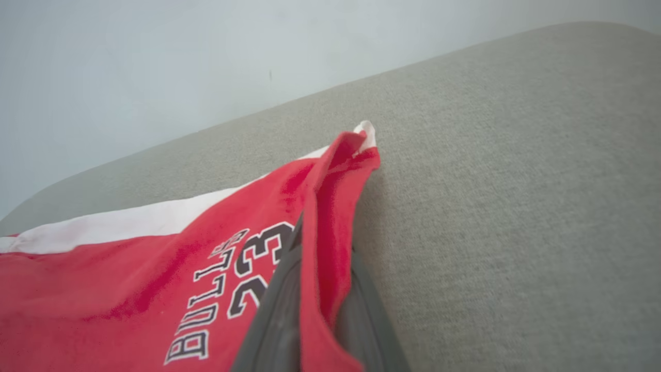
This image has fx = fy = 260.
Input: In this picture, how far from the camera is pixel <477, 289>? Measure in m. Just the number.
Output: 0.122
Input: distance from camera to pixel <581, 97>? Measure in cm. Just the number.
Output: 18.9
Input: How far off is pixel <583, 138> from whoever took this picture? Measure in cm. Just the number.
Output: 16.2
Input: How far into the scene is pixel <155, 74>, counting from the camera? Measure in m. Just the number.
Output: 0.507
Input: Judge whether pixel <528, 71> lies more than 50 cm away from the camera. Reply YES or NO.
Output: NO
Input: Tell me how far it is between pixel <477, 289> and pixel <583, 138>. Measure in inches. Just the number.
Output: 5.3
